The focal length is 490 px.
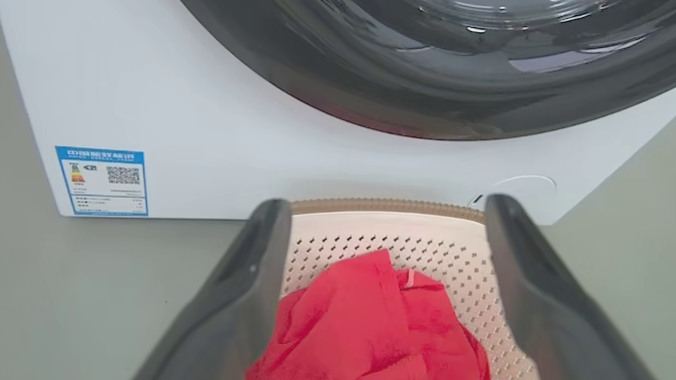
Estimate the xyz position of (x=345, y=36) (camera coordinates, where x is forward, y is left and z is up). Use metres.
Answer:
(0.314, -0.004, 0.101)

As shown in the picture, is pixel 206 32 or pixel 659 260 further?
pixel 659 260

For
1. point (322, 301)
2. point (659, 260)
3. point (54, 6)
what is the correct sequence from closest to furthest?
point (54, 6)
point (322, 301)
point (659, 260)

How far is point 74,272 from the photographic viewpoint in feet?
1.54

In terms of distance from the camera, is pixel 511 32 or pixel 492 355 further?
pixel 492 355

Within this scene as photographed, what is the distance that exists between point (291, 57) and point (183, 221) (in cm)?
26.5

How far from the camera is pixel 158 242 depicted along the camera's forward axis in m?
0.50

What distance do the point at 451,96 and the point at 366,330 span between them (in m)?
0.20

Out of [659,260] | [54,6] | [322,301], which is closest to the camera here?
[54,6]

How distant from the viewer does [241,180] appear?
0.47 metres

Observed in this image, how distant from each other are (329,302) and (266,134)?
0.503ft

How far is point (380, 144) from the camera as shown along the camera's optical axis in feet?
1.45

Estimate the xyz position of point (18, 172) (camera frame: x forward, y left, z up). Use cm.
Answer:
(50.7, 31.1, 1.8)

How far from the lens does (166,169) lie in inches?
17.52

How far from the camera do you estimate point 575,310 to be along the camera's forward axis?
68 millimetres

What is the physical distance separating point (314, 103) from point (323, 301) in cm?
17.9

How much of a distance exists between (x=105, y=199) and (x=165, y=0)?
23.9cm

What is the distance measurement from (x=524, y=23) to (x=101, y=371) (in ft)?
1.40

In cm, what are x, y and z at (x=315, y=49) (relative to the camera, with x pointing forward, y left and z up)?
(31.6, 1.5, 9.2)

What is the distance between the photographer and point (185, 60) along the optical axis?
1.122ft

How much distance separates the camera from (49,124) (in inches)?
15.25

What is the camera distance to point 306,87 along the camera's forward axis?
0.34 meters

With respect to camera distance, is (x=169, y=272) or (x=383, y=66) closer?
(x=383, y=66)
